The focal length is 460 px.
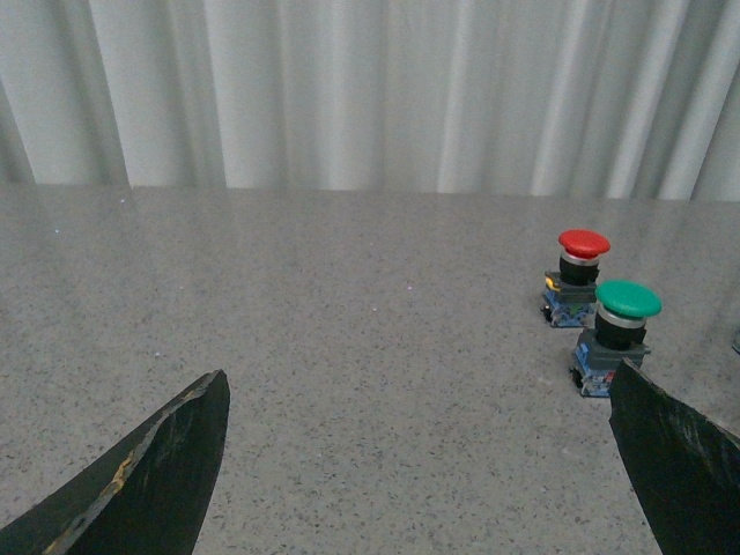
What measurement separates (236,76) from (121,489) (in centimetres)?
65.8

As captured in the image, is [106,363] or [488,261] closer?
[106,363]

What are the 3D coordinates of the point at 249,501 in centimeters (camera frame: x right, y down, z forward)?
(-6.4, 11.5, 24.4)

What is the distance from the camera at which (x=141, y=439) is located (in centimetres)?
7.4

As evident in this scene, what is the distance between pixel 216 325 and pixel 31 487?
0.166 m

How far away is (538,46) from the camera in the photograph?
0.609m

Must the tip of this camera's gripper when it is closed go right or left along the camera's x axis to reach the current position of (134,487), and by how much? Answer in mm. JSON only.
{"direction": "left", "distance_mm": 43}

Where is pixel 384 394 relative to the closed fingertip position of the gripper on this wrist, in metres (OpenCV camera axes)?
(0.001, 0.054, 0.214)

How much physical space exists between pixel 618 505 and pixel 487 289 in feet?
0.748

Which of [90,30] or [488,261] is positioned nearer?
[488,261]

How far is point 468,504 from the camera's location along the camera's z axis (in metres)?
0.244

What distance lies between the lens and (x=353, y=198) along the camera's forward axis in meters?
0.674

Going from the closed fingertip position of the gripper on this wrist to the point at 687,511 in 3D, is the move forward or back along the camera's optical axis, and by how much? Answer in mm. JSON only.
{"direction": "back", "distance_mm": 24}

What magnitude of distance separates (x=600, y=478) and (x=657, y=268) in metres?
0.314

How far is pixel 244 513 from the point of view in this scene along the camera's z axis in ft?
0.778

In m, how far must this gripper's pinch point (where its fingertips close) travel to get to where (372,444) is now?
0.192

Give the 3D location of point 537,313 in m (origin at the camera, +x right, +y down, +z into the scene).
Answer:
(0.148, 0.026, 0.406)

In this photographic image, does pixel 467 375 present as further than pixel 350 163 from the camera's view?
No

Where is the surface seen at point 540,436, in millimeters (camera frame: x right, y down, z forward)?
(106, 95, 286)

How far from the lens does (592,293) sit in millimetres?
374

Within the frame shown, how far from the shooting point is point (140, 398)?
30.9cm

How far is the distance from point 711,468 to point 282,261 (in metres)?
0.442

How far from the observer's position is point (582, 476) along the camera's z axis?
10.24 inches

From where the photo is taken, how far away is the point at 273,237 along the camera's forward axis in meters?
0.541

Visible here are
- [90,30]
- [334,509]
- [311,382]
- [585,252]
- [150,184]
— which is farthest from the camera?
[150,184]

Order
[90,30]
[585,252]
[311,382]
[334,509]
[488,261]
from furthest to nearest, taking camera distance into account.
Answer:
[90,30] > [488,261] > [585,252] > [311,382] > [334,509]

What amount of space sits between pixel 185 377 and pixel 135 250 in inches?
9.61
